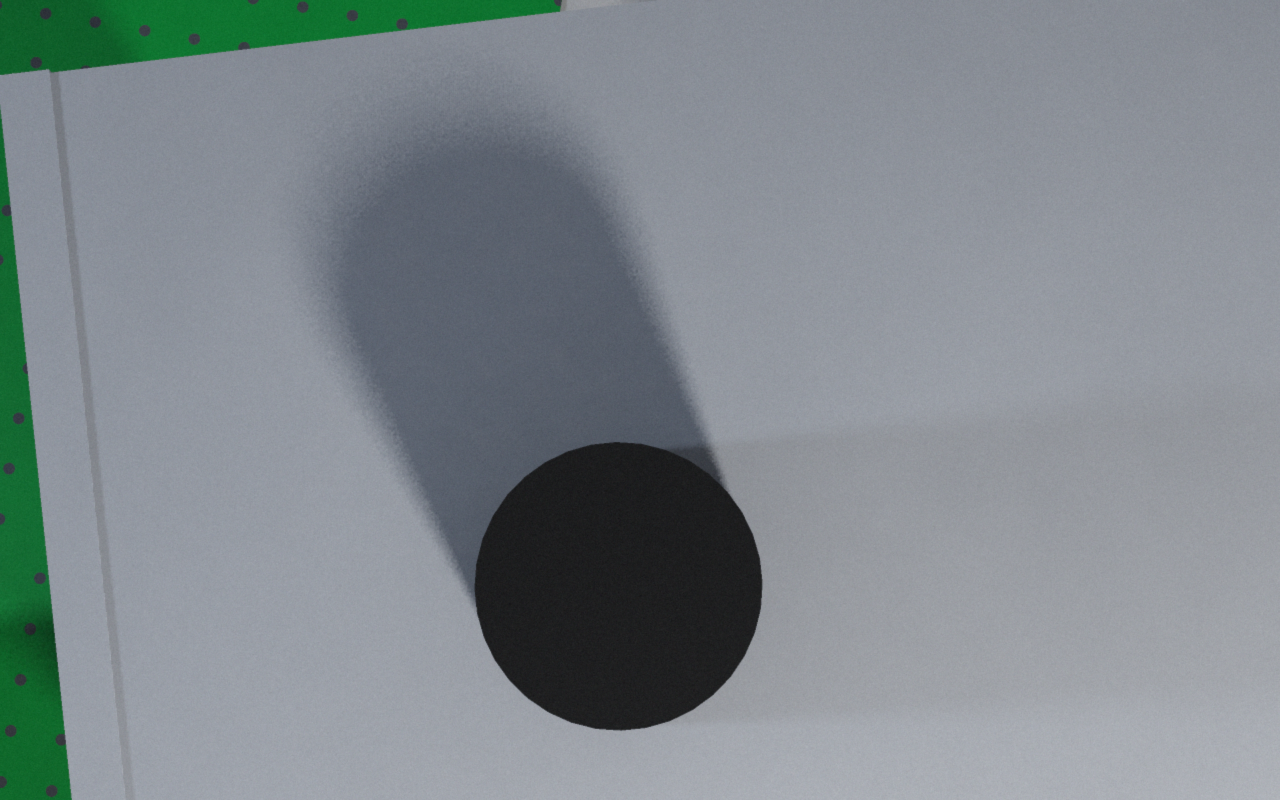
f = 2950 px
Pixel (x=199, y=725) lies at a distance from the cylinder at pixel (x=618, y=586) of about eight centimetres.
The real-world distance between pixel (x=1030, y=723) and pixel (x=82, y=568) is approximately sixteen centimetres.
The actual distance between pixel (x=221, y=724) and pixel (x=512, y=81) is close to twelve centimetres.
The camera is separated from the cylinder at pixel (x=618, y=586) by forty-seven centimetres.
